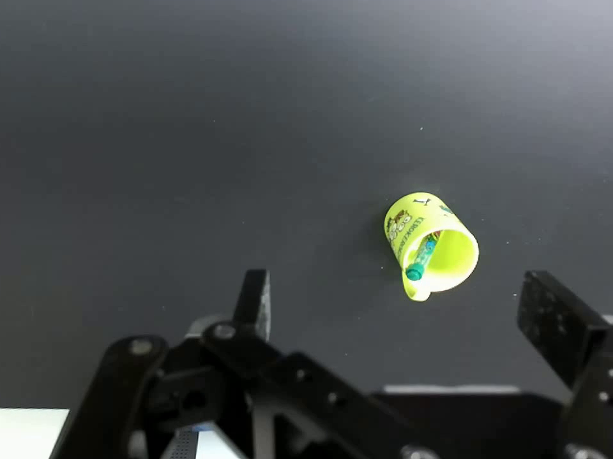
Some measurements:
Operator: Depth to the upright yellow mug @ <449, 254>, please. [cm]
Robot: 56.3
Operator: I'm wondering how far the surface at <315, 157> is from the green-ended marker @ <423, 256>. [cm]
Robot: 16.9
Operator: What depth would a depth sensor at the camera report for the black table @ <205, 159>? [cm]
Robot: 53.8
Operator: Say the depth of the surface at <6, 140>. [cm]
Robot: 50.7
